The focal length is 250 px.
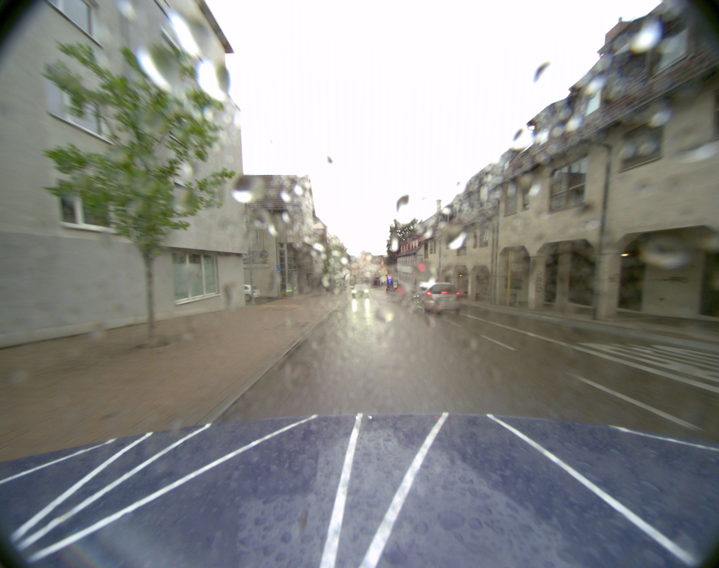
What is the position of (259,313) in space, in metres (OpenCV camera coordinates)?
(-5.52, 1.46, 13.72)

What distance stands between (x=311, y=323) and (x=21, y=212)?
802cm

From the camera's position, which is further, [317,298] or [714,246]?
[317,298]

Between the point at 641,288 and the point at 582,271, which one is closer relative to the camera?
the point at 641,288

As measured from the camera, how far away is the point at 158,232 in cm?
536

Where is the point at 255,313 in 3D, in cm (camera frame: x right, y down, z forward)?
(-567, 145, 1357)

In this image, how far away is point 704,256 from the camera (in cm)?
875

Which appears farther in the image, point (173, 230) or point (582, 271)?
point (582, 271)

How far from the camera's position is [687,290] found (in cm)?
925

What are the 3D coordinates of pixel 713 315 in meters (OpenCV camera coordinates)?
(11.97, 0.98, 8.58)

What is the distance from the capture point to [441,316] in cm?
1103

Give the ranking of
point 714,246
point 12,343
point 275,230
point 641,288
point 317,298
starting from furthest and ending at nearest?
point 317,298 → point 275,230 → point 641,288 → point 714,246 → point 12,343

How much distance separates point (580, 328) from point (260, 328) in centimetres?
1179

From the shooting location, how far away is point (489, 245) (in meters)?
17.3

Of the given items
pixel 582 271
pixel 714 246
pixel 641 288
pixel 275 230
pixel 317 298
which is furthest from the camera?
pixel 317 298

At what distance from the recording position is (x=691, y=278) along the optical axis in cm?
913

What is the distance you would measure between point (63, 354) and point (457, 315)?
40.1 ft

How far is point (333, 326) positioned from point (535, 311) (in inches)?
413

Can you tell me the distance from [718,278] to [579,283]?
523 centimetres

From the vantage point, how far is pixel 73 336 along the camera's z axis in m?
6.67

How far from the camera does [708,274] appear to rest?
8.67 meters

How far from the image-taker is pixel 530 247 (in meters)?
13.2

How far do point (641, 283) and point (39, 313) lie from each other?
2011 cm
